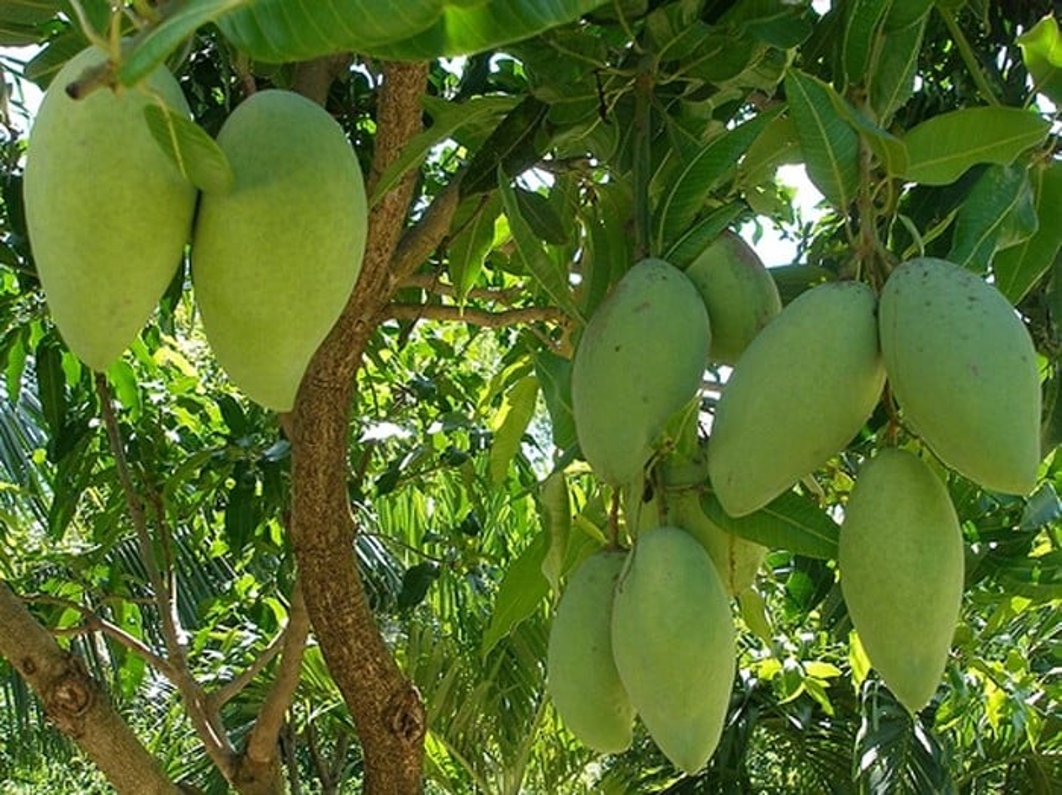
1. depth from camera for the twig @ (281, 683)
~2.03 meters
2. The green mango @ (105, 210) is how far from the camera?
~1.05 meters
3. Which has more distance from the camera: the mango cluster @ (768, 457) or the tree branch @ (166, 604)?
the tree branch
